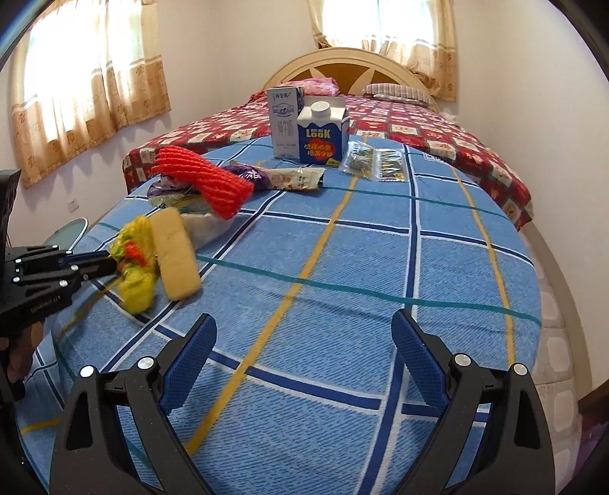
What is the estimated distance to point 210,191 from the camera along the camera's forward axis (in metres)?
0.20

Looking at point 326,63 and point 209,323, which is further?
point 326,63

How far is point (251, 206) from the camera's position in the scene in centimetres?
26.0

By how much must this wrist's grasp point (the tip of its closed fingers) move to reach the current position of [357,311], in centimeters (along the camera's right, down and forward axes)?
(3.5, 0.3, 1.4)

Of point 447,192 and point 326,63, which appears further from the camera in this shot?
point 326,63

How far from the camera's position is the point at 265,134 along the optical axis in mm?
620

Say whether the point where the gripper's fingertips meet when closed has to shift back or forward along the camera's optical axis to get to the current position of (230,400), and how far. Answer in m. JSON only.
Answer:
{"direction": "back", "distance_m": 0.032}

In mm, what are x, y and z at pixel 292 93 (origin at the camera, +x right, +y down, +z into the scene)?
(-13, -248, 313)

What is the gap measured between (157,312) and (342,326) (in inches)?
5.22

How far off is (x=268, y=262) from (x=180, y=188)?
13.0cm

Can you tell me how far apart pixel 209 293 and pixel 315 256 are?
88 millimetres

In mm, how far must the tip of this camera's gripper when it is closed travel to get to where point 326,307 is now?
24

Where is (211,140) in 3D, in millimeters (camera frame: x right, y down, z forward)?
(-298, -361, 678)

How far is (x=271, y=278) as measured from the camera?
17.3cm

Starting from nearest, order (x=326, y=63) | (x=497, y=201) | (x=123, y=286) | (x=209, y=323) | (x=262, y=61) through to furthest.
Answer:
(x=209, y=323) → (x=123, y=286) → (x=497, y=201) → (x=326, y=63) → (x=262, y=61)

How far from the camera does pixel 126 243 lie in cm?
15.8

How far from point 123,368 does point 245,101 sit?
9.911 ft

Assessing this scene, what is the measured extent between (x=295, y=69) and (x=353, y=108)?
1.59 m

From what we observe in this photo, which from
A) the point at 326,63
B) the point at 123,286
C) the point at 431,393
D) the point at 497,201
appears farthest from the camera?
the point at 326,63

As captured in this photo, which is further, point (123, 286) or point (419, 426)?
point (123, 286)

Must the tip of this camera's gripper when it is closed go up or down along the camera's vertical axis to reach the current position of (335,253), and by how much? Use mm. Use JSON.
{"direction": "up", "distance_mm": 34}

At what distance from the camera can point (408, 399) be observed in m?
0.09

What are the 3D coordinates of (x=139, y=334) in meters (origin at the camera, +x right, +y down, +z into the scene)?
(-0.113, 0.060, 0.129)

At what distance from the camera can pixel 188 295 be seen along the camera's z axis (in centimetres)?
15.7

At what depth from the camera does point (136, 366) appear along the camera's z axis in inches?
2.39

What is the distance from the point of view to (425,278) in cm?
15.8

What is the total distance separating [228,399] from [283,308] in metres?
0.07
